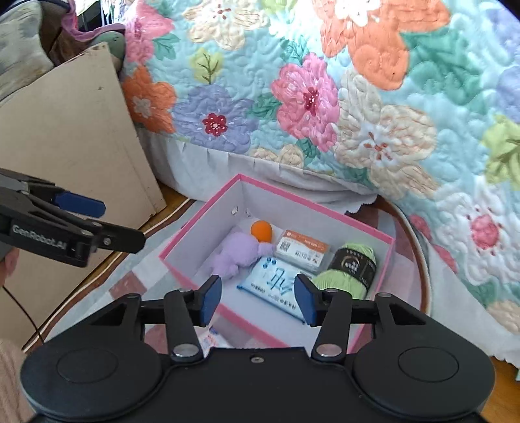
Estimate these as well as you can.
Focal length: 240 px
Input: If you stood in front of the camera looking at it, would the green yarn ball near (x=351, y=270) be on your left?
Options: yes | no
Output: yes
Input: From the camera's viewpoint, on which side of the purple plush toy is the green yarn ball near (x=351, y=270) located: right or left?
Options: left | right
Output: right
